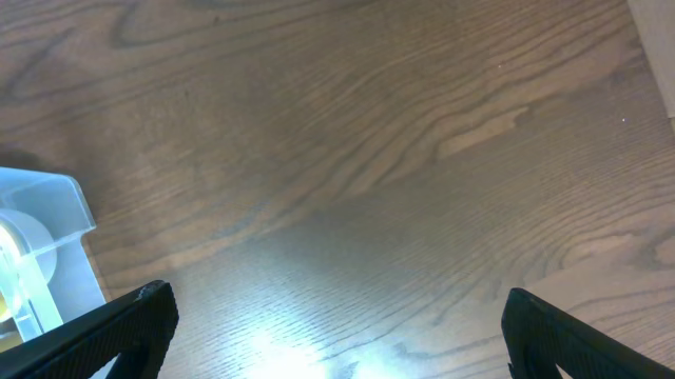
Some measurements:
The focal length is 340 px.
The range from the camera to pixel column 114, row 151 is 37.4cm.
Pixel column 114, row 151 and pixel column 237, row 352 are 26.5cm apart.
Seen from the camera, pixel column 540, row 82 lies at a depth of 39.2cm.
